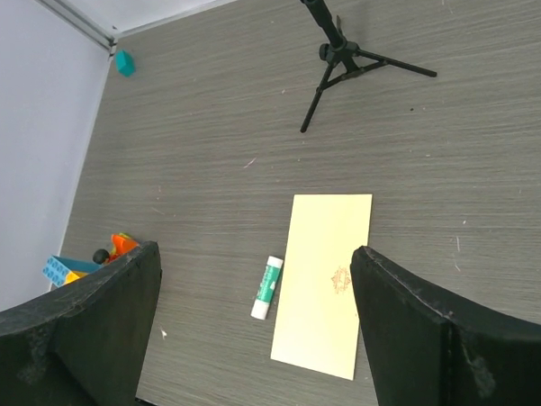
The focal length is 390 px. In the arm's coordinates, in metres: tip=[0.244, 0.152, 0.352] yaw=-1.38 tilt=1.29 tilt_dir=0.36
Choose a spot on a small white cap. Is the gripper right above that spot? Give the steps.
Small white cap: at (260, 308)
Going straight down, the gripper lands at: (416, 320)
Offset right in the image ~ -0.187 m
Offset up in the image ~ 0.023 m
Image right, in the arm's axes = (cos(yaw), sin(yaw)) = (cos(-1.38), sin(-1.38)) = (0.190, -0.982)
Image up, in the arm's axes = (-sin(yaw), cos(yaw)) = (0.982, 0.190)
Move = offset right * image right + offset up * image up = -0.187 * (0.190, -0.982) + 0.023 * (0.982, 0.190) = (-0.013, 0.188) m
Target = tip + move = (0.244, 0.152) + (-0.013, 0.188) = (0.231, 0.340) m
Length of the move = sqrt((-0.013)**2 + 0.188**2) = 0.188 m
Lined up (within 0.02 m)? 0.188 >= 0.02, so no
